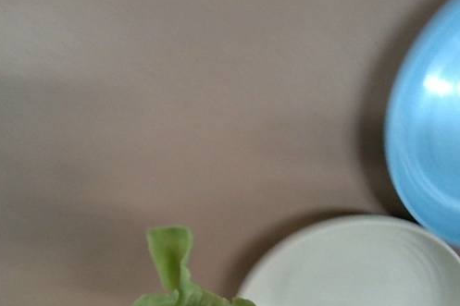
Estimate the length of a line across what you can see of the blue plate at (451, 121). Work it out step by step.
Physical size ~ 16.2 cm
Edges: (440, 9), (440, 237)
Size in pixels = 237 - 9 = 228 px
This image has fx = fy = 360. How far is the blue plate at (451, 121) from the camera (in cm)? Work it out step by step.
Distance = focal length * physical size / size in pixels = 360 * 16.2 / 228 = 25.6 cm
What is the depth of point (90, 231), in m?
0.29
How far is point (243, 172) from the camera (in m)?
0.28
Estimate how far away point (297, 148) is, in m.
0.27
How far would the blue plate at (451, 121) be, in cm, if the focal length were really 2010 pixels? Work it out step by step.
Distance = focal length * physical size / size in pixels = 2010 * 16.2 / 228 = 142.8 cm
